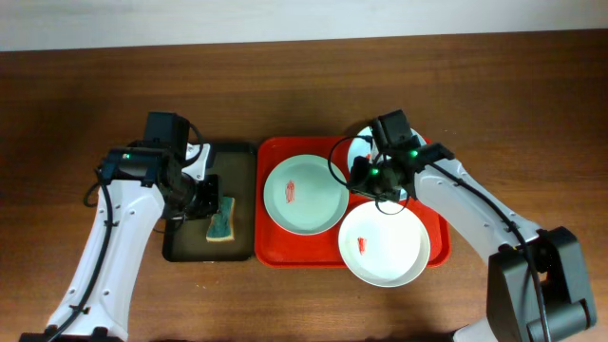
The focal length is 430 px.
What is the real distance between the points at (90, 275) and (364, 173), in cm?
49.2
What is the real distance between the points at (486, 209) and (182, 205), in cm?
41.8
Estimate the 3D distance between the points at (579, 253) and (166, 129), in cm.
51.5
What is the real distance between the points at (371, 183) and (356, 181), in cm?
2.8
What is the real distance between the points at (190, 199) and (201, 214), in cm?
4.1
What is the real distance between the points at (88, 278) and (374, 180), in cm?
48.1
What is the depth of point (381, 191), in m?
0.772
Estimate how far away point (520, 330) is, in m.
0.443
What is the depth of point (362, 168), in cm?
79.1
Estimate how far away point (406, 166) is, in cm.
62.3
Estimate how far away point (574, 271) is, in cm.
44.9
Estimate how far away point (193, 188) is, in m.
0.655
